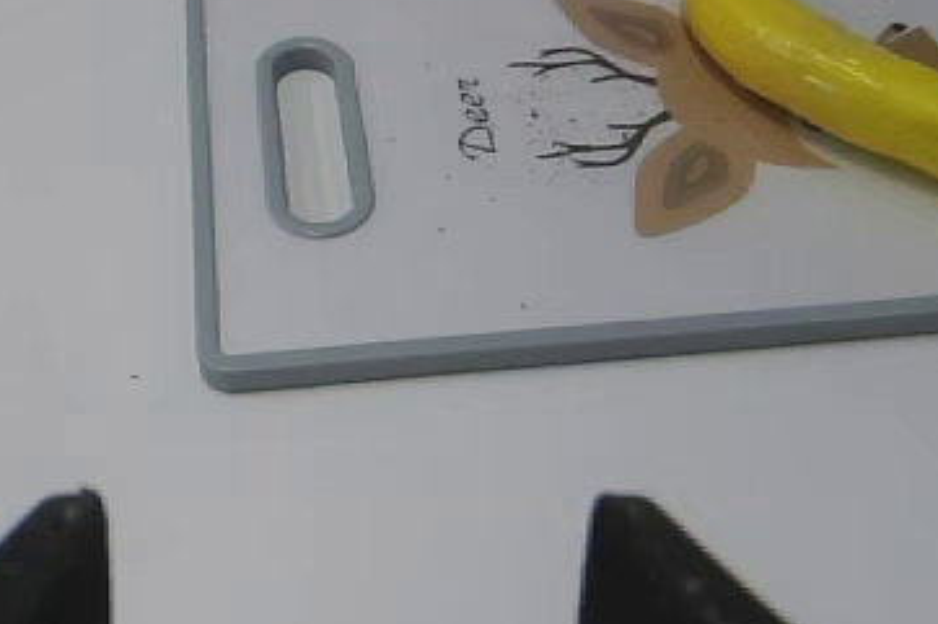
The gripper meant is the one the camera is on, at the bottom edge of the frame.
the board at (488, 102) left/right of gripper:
right
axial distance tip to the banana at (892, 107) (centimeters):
34.4
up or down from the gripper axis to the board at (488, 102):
down
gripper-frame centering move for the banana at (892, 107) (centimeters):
19.9 to the right and 3.9 down
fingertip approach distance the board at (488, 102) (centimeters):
39.8
